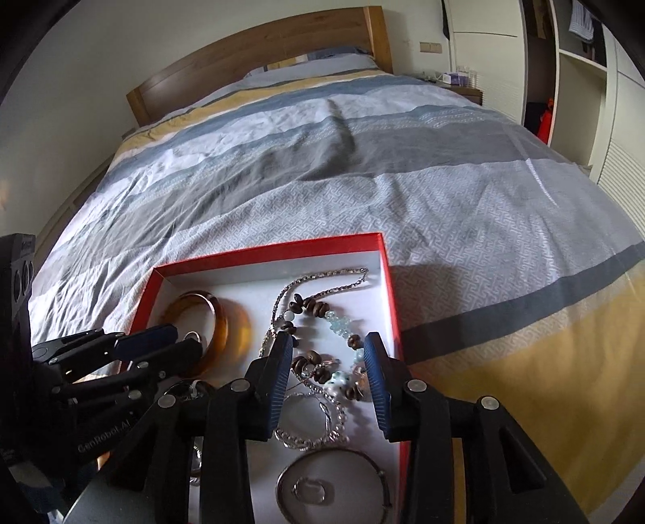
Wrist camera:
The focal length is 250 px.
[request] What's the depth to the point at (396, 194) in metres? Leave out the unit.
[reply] 0.231
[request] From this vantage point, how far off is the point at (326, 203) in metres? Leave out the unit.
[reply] 0.241
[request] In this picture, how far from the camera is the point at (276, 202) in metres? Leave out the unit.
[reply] 0.251
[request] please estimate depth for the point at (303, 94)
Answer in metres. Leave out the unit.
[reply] 0.744
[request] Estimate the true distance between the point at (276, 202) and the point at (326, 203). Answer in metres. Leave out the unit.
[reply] 0.054
